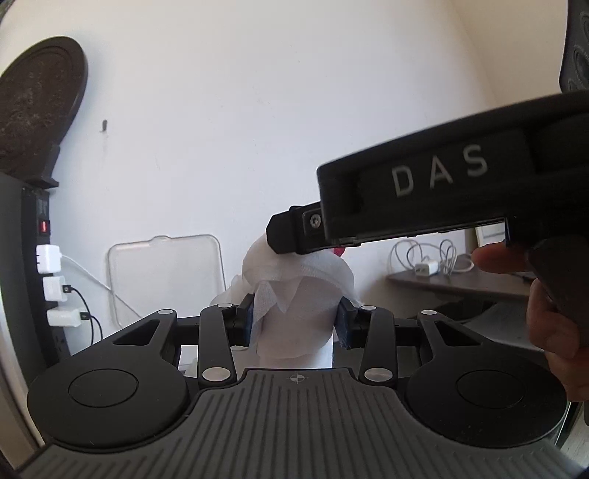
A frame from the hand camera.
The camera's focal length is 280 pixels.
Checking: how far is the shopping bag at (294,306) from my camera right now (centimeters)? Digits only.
11.6
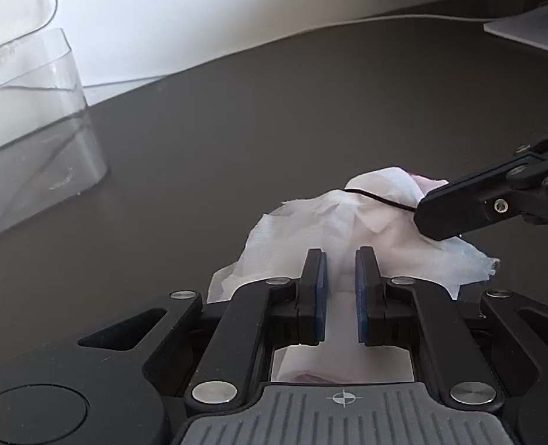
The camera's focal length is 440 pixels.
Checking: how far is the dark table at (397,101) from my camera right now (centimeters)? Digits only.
35.0
